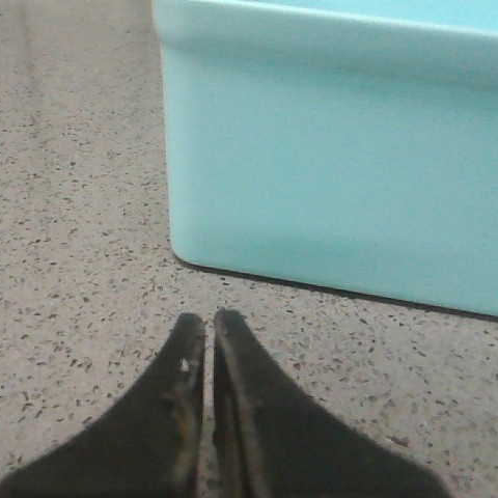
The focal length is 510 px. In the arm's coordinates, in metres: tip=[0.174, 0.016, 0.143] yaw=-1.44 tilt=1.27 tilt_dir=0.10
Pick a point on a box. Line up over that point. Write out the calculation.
Box: pixel (355, 140)
Spot straight below the gripper: (185, 463)
Error right in the image ~ 0.041 m
Error up in the image ~ 0.069 m
Image right, in the arm's axes = (cos(yaw), sin(yaw)) = (cos(-1.44), sin(-1.44)) = (0.130, -0.991)
Image up, in the arm's axes = (-sin(yaw), cos(yaw)) = (0.991, 0.130)
Move = error right * image right + error up * image up = 0.041 * (0.130, -0.991) + 0.069 * (0.991, 0.130) = (0.074, -0.032) m
Goal = tip + move = (0.174, 0.016) + (0.074, -0.032) = (0.248, -0.016) m
Length of the move = sqrt(0.074**2 + (-0.032)**2) = 0.081 m
Lined up before the move (within 0.02 m)? 0.081 >= 0.02, so no
